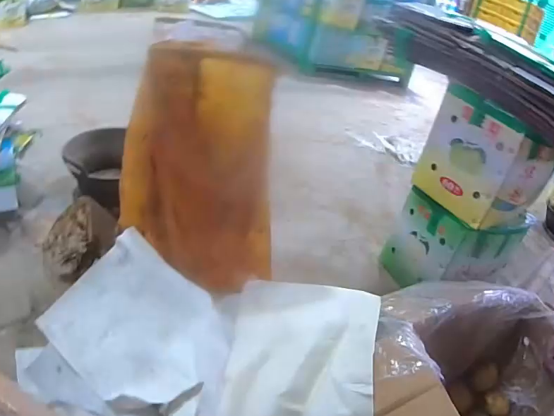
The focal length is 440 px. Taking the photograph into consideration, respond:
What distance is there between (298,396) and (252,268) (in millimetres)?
326

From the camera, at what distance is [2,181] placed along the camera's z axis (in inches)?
50.68

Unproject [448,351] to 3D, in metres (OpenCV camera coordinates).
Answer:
(0.410, 0.335, 0.939)

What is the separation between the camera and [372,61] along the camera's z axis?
3162mm

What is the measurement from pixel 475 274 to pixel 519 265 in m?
0.186

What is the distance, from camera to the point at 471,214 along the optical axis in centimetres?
132.2

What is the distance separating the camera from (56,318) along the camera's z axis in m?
0.721

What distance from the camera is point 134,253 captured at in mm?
809

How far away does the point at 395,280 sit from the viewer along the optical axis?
1.376 m

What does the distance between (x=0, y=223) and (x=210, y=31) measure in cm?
87.9

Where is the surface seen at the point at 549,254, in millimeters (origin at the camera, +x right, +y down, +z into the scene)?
(940, 139, 1279)

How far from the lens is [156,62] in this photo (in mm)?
720

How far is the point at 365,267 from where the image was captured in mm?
1402

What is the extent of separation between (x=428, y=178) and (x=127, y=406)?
1170 mm

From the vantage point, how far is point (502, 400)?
2.988ft

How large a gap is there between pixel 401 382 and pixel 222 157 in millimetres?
513

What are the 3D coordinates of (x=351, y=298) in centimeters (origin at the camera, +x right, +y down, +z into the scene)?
(14.9, 17.9, 84.9)
